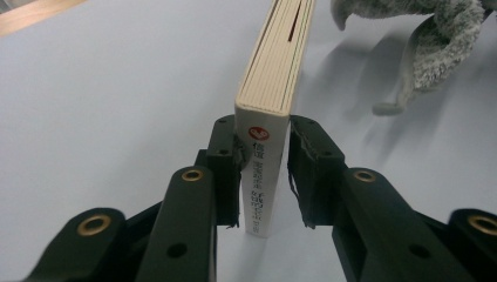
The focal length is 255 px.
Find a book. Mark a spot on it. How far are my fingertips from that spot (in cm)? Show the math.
Where the fingertips would meet: at (271, 145), depth ≈ 11.2 cm
Book: at (275, 71), depth ≈ 8.7 cm
Ahead = object depth − fingertip depth = 8.7 − 11.2 = -2.5 cm
Right of the fingertips ≈ -0.1 cm
Down from the fingertips ≈ -2.6 cm
Distance = √(ahead² + right² + down²) = √((-2.5)² + (-0.1)² + (-2.6)²) = 3.6 cm
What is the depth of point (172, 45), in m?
0.287
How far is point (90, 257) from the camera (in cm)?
5.1
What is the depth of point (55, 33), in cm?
29.2
